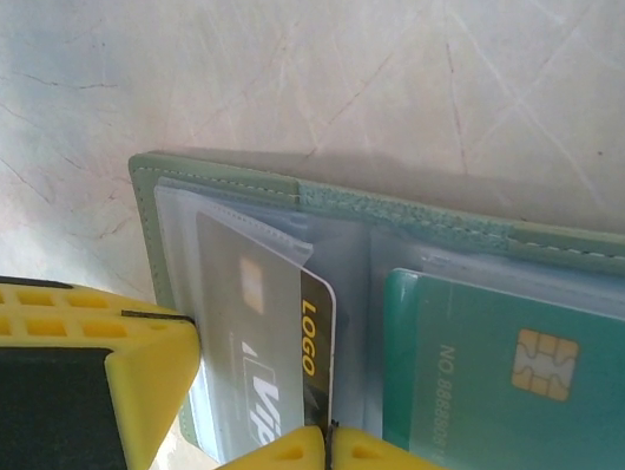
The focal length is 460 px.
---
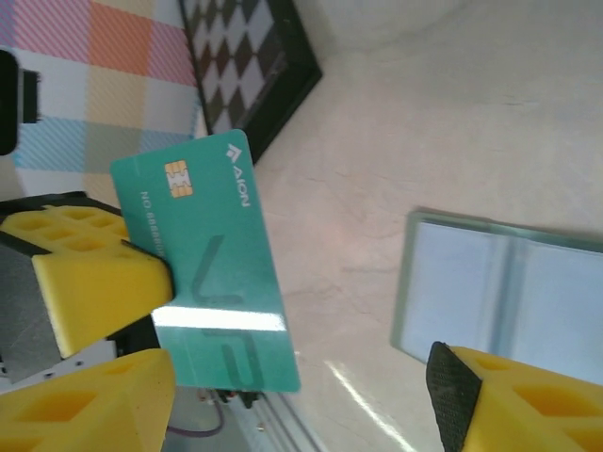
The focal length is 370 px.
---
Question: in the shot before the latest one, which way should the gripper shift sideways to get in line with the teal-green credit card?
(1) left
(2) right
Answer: (2)

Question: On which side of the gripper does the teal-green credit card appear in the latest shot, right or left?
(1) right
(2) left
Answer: (2)

